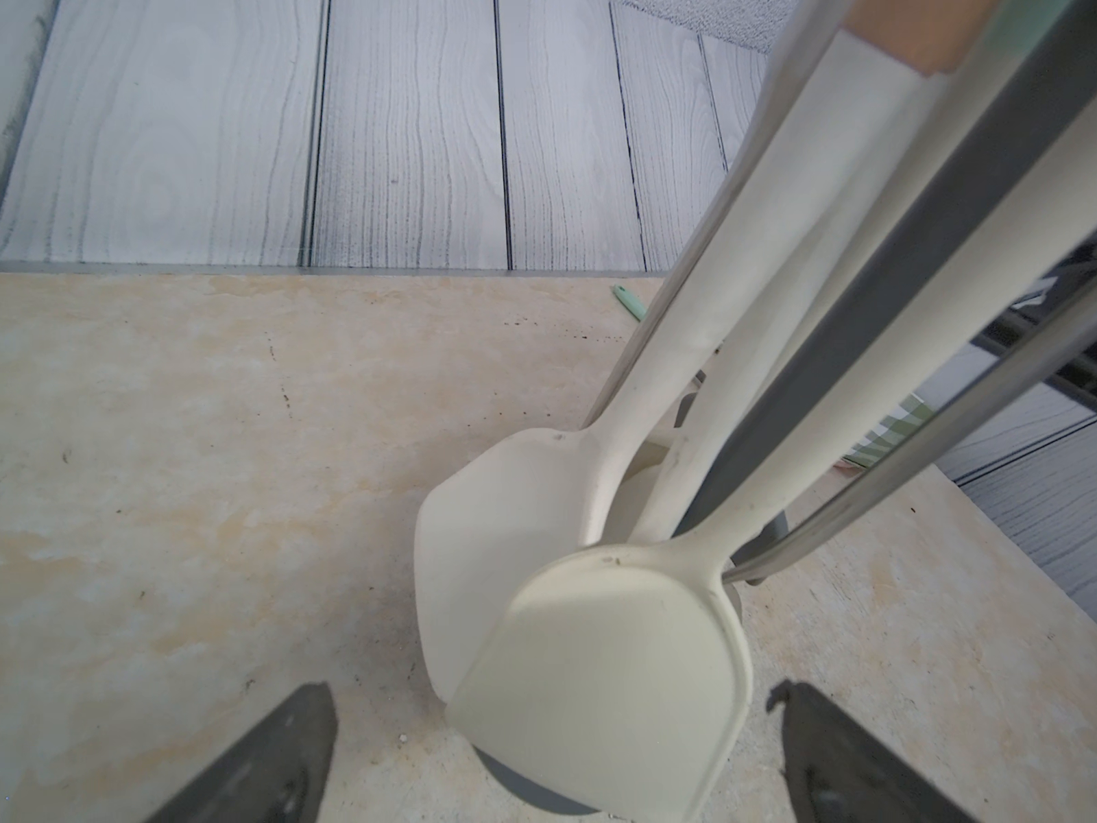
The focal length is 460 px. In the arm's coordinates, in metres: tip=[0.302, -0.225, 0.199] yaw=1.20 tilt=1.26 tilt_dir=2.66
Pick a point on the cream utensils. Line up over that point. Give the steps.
Cream utensils: pixel (602, 682)
Spot straight below the gripper: (424, 820)
Gap right in the image ≈ 0.037 m
Gap up in the image ≈ 0.022 m
Image right, in the arm's axes = (cos(yaw), sin(yaw)) = (cos(1.20), sin(1.20)) = (0.362, 0.932)
Image up, in the arm's axes = (-sin(yaw), cos(yaw)) = (-0.932, 0.362)
Move = gap right · image right + gap up · image up = 0.037 · (0.362, 0.932) + 0.022 · (-0.932, 0.362) = (-0.007, 0.042) m
Goal = tip + move = (0.302, -0.225) + (-0.007, 0.042) = (0.295, -0.183) m
Distance to move = √((-0.007)² + 0.042²) = 0.043 m
Already lined up (within 0.02 m)? 0.043 ≥ 0.02, so no
